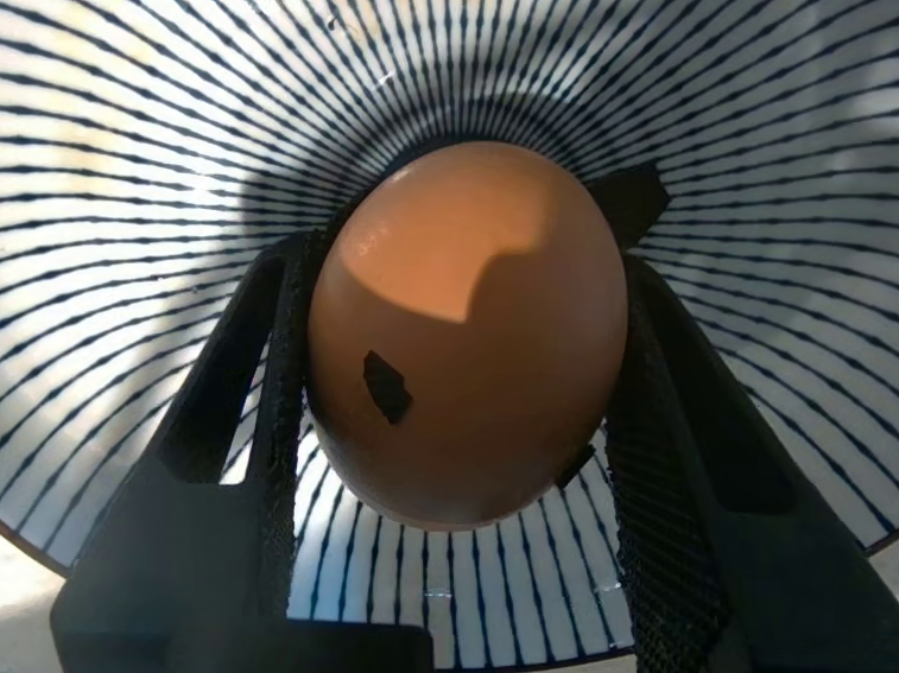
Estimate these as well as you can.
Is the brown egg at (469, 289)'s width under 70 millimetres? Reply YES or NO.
YES
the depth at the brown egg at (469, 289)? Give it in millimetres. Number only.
93
